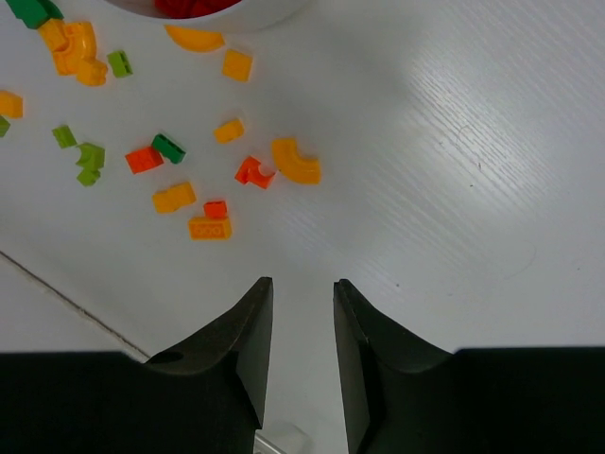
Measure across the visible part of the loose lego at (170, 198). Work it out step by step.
Actual size ≈ 3.4 cm
Edges: (155, 205), (193, 190)
Apparent size = √((193 - 155)² + (205 - 190)²) = 41 px
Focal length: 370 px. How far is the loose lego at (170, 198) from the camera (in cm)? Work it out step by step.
Distance = focal length · actual size / apparent size = 370 · 3.4 / 41 = 30.7 cm
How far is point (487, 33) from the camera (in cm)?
21.8
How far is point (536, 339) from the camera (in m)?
0.293
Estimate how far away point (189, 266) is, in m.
0.325
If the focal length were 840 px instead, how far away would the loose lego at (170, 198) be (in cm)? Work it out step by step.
Distance = focal length · actual size / apparent size = 840 · 3.4 / 41 = 69.7 cm
